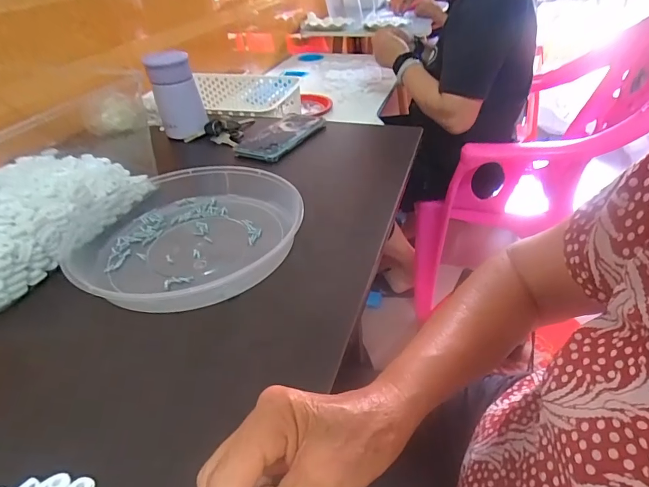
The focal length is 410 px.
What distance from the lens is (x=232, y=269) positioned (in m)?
0.456

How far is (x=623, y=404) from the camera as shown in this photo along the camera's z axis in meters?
0.194

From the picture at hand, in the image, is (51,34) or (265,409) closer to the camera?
(265,409)

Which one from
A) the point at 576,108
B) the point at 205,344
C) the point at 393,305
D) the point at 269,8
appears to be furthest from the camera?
the point at 576,108

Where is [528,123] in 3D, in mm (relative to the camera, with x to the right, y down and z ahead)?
(999, -586, 1908)

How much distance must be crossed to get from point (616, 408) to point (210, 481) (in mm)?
208

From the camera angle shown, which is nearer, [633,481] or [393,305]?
[633,481]

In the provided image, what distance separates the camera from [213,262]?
1.526ft

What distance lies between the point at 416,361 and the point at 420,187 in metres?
0.869

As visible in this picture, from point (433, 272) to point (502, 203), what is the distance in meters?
0.343

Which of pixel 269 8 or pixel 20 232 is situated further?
pixel 269 8

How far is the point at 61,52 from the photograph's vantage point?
2.584 feet

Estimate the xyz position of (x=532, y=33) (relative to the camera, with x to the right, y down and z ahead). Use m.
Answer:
(0.457, -0.462, 0.860)

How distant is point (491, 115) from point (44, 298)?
0.927 metres

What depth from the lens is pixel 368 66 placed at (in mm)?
1398

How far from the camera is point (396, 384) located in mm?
249

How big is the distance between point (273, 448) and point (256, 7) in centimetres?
178.5

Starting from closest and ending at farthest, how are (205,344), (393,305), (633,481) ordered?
(633,481) → (205,344) → (393,305)

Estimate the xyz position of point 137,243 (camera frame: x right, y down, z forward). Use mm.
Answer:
(-208, 0, 506)

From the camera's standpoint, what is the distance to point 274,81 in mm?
988

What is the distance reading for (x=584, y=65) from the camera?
1.155m

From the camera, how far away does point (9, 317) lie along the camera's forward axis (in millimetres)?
447

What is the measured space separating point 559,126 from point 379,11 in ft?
3.872
